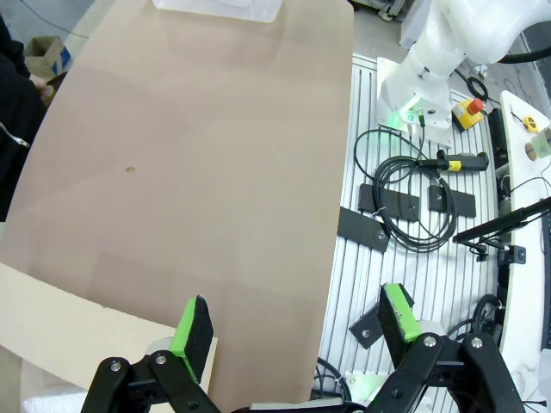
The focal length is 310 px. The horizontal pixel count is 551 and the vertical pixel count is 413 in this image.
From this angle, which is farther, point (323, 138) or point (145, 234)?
point (323, 138)

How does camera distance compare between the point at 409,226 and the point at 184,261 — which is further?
the point at 409,226

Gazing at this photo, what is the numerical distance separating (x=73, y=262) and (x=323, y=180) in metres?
0.443

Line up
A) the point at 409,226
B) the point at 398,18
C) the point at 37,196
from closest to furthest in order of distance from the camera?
the point at 37,196, the point at 409,226, the point at 398,18

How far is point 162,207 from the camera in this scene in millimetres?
476

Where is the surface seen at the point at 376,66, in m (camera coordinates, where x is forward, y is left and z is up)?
(0.808, -0.294, 0.415)

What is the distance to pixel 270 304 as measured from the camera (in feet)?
1.505

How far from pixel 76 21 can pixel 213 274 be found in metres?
2.364

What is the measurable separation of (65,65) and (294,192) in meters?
2.001

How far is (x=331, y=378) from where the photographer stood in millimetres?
557

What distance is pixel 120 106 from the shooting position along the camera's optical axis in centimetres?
51.3

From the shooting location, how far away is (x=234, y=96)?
1.789 feet

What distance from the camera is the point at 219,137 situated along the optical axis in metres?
0.520

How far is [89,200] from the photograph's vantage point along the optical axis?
0.461 metres

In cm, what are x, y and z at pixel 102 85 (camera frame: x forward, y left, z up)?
(52.1, 34.5, 24.7)

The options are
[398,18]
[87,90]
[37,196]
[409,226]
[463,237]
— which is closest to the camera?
[37,196]

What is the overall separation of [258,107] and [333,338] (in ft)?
1.566

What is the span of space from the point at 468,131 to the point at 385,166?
35.4 centimetres

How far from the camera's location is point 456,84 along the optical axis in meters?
1.801

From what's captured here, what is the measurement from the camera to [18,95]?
17.87 inches

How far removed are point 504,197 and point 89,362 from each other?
100.5cm

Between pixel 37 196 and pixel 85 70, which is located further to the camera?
pixel 85 70

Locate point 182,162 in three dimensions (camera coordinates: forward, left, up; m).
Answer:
(0.500, 0.154, 0.079)
